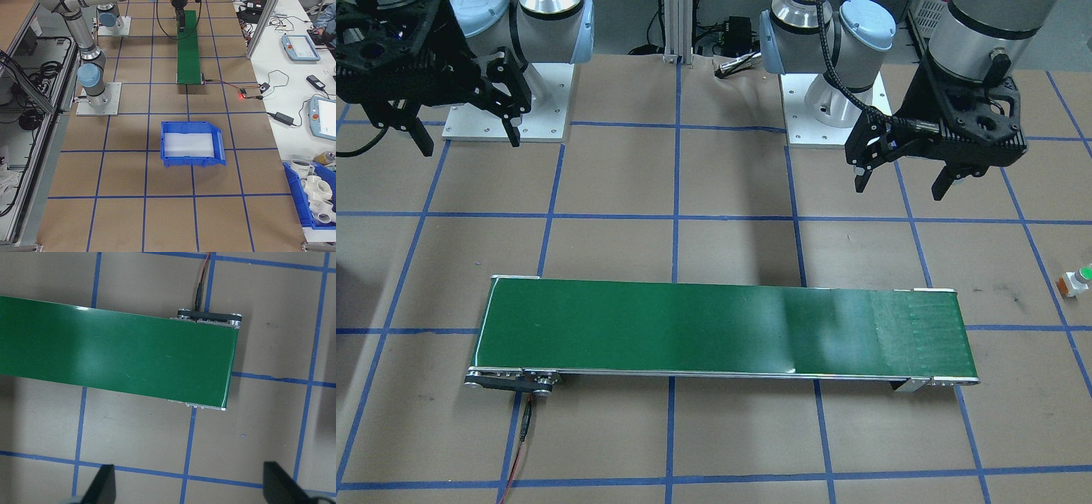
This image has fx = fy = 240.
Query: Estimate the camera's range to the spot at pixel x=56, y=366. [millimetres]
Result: The spot at pixel x=56, y=366 has a depth from the camera of 460 millimetres.
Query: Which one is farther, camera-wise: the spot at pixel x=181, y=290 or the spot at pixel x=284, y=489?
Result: Given the spot at pixel x=181, y=290 and the spot at pixel x=284, y=489, the farther one from the lens is the spot at pixel x=181, y=290.
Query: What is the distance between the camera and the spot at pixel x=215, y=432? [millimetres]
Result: The estimated depth of the spot at pixel x=215, y=432 from the camera is 528 millimetres.
